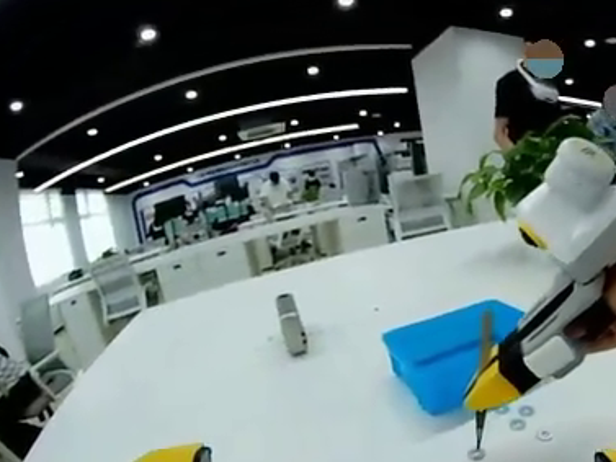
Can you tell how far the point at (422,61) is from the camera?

338.0 centimeters

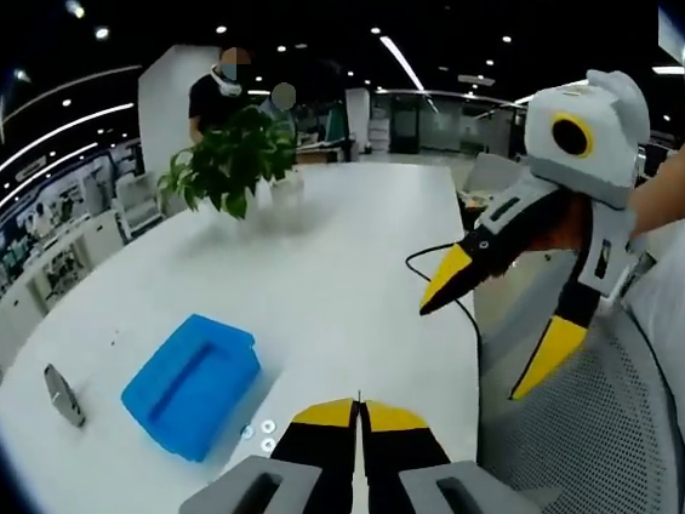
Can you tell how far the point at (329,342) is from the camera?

32.4 centimeters

